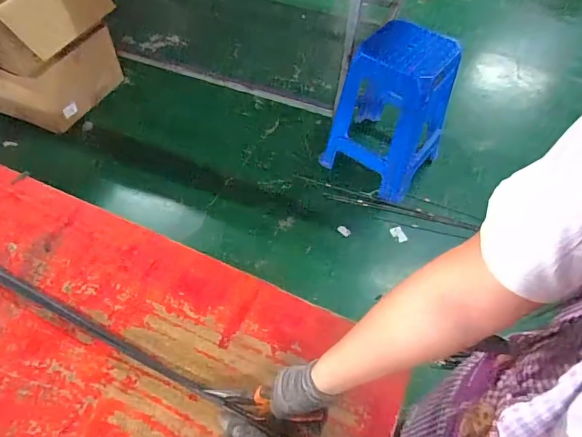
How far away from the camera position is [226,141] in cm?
204.7

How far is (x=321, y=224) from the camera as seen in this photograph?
1727 mm

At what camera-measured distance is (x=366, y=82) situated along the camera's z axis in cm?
162.9

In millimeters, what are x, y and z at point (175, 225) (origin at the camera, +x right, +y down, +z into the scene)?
(-449, 28, 1692)

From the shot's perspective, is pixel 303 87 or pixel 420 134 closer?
pixel 420 134

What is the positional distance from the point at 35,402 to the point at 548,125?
2.25 metres

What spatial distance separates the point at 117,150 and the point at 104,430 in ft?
5.54

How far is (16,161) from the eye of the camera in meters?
1.92

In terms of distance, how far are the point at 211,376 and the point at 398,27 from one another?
146.0 centimetres

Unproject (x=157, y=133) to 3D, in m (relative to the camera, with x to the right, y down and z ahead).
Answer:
(-0.640, -0.405, 2.075)

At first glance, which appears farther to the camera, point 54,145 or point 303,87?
point 303,87

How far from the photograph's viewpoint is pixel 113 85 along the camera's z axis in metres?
2.05

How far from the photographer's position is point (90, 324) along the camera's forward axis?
0.66 m

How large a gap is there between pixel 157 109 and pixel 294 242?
0.98 metres

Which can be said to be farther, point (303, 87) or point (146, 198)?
point (303, 87)

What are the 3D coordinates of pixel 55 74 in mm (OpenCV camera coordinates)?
(-985, -603, 1803)

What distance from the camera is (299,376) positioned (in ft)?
1.77

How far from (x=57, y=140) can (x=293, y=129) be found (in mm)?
1075

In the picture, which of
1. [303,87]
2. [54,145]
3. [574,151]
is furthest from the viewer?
[303,87]

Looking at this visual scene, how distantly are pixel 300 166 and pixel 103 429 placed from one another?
4.806 feet

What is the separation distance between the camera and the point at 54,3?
1.66 metres

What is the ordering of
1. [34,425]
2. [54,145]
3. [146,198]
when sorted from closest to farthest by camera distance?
[34,425] → [146,198] → [54,145]

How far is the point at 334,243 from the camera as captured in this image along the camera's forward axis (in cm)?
169.8
